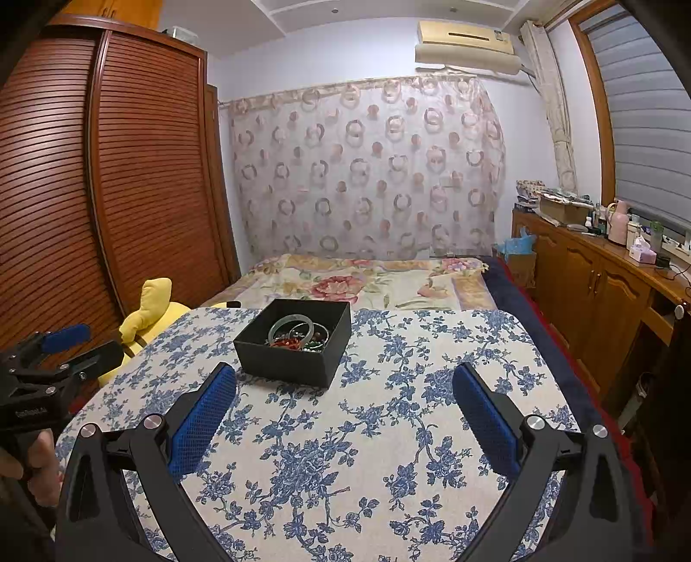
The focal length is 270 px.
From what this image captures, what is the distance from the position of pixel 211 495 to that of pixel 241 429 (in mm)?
92

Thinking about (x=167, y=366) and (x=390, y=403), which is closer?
(x=390, y=403)

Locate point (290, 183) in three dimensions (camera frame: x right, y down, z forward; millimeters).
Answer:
(-447, -904, 2074)

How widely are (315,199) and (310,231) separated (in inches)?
10.88

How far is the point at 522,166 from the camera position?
1676 mm

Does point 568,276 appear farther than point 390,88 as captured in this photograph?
No

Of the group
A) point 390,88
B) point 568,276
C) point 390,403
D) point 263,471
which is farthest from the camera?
point 390,88

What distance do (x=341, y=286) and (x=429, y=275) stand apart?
44.0 centimetres

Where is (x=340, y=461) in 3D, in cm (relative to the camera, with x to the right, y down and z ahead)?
(-0.4, 16.3, 21.7)

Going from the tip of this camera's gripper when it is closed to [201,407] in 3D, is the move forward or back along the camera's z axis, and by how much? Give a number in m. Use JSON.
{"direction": "back", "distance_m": 0.050}

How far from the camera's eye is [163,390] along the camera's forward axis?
0.308m

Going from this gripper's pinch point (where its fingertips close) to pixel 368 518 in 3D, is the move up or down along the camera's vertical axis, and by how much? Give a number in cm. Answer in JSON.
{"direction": "down", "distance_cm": 15.0}

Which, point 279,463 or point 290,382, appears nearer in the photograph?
point 279,463

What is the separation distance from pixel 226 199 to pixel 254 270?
1040 mm

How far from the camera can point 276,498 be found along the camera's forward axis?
180 millimetres

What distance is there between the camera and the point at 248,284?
1.306 meters

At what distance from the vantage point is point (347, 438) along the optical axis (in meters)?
0.243

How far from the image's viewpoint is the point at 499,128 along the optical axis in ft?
5.153

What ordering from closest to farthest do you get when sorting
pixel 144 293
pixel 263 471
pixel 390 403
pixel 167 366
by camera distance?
1. pixel 263 471
2. pixel 390 403
3. pixel 167 366
4. pixel 144 293

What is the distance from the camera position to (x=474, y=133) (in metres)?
1.642

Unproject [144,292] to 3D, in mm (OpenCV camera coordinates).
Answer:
(-569, 1, 601)

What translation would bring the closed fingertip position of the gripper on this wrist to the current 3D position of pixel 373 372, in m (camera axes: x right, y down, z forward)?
(0.037, 0.068, 0.204)

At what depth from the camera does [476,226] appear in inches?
76.34

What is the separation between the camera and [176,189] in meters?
0.987

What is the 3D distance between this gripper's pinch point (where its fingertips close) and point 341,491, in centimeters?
15.1

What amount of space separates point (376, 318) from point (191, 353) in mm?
328

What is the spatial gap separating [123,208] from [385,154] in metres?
1.807
